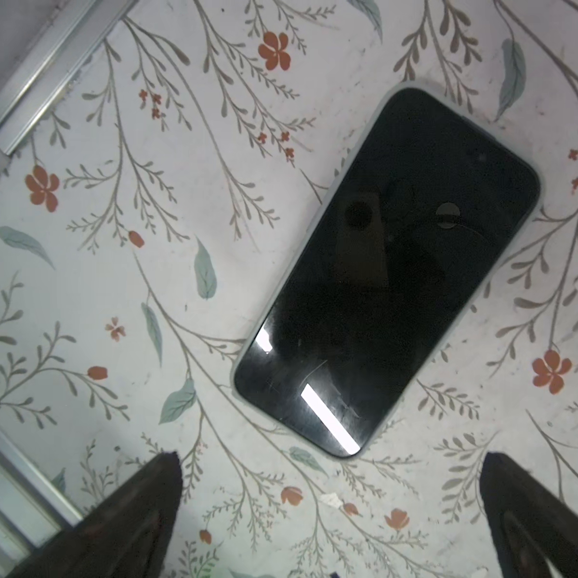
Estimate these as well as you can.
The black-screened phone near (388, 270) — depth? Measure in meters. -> 0.135 m
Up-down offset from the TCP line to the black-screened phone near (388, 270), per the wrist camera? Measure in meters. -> 0.033 m up
